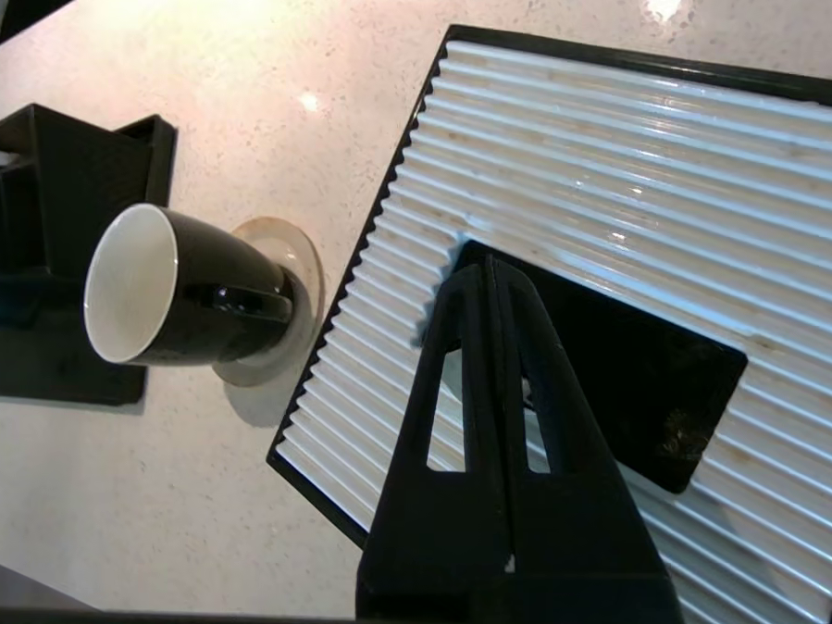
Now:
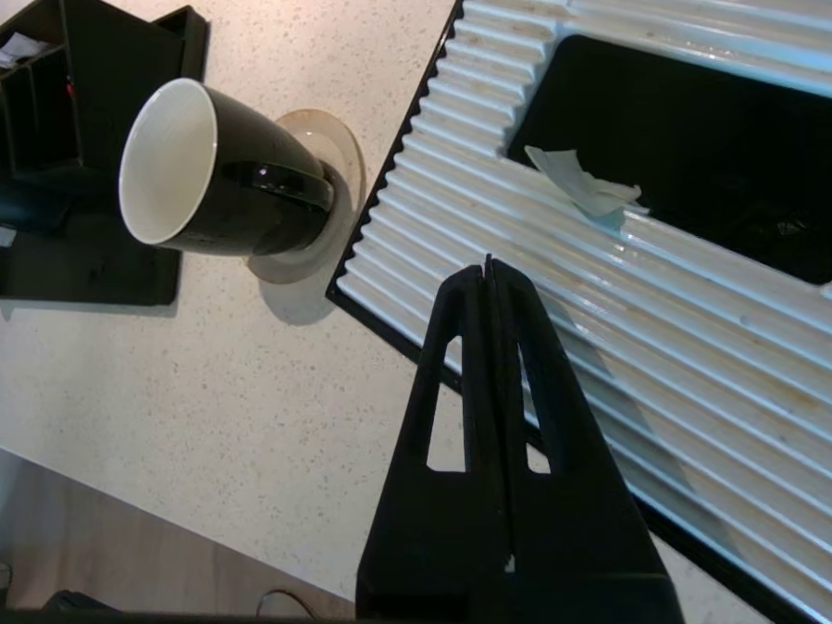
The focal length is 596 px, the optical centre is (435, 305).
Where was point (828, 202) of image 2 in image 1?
[678, 420]
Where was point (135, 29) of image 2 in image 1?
[103, 141]
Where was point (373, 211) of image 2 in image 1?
[307, 385]
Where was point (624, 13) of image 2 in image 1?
[512, 231]
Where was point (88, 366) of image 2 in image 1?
[55, 462]
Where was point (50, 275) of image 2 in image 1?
[18, 369]
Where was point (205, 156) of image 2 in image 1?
[168, 272]
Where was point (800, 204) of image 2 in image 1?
[656, 420]
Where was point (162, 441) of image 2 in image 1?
[128, 541]
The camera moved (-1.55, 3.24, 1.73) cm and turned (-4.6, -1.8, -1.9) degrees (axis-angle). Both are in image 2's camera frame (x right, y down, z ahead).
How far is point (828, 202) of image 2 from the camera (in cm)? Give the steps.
In image 1: (678, 420)
Lens distortion: small
With the camera's turn undone = (678, 420) rotated by (4.6, 1.8, 1.9) degrees = (694, 380)
Parallax in y = 380 - 202 = 178 px
Pixels from centre = 380 - 305 = 75 px
Depth = (focal length * move down - pixels from centre * move ahead) / parallax = (596 * 3.24 - 75 * 1.73) / 178 = (1931.04 - 129.75) / 178 = 1801.29 / 178 = 10.1 cm
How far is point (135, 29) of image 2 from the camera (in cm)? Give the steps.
In image 1: (103, 141)
Lens distortion: small
With the camera's turn undone = (103, 141) rotated by (4.6, 1.8, 1.9) degrees = (125, 81)
Parallax in y = 81 - 29 = 52 px
Pixels from centre = 81 - 305 = -224 px
Depth = (focal length * move down - pixels from centre * move ahead) / parallax = (596 * 3.24 - (-224) * 1.73) / 52 = (1931.04 - (-387.52)) / 52 = 2318.56 / 52 = 44.6 cm
